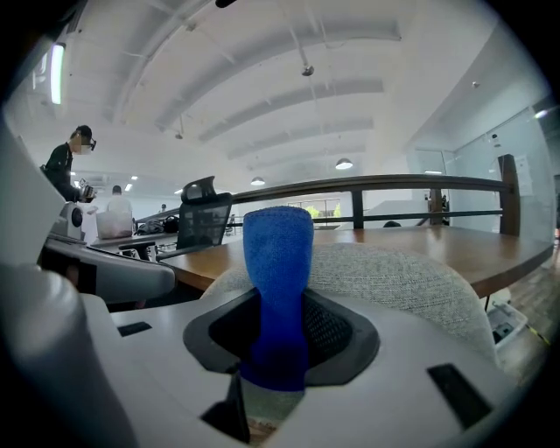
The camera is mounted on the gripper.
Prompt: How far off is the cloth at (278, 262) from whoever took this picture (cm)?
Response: 9.1 centimetres

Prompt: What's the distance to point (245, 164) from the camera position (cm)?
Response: 527.7 centimetres

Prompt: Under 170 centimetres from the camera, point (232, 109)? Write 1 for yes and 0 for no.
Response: 0

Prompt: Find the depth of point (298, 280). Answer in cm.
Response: 9.0 centimetres

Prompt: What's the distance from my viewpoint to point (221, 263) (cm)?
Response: 24.6 centimetres

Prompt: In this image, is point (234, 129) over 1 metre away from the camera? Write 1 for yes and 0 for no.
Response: 1

